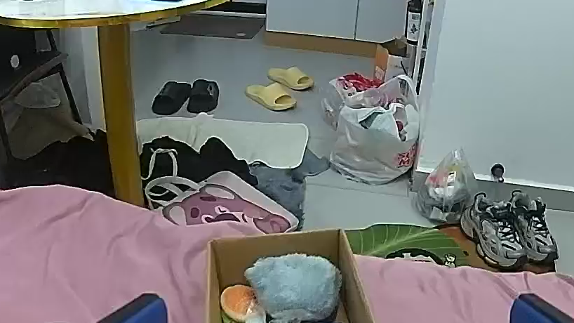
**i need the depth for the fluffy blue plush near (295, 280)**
537 millimetres.

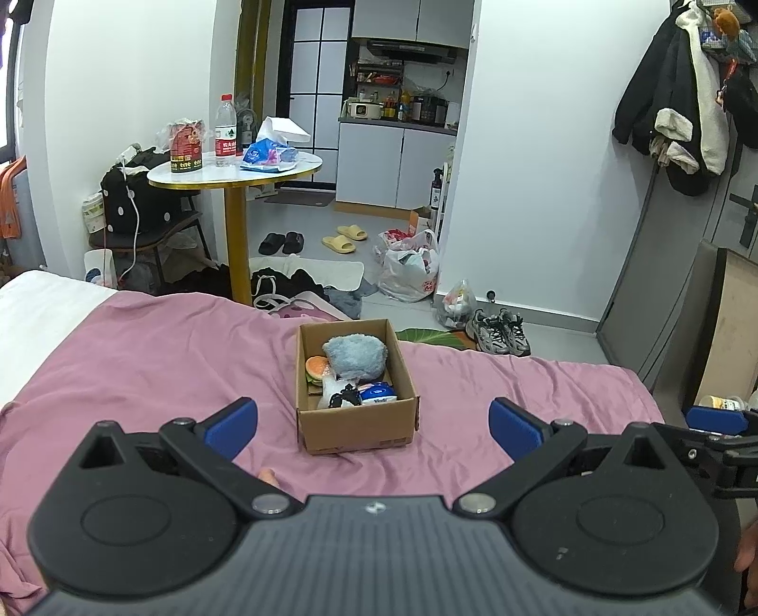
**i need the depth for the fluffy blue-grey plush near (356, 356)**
541 millimetres.

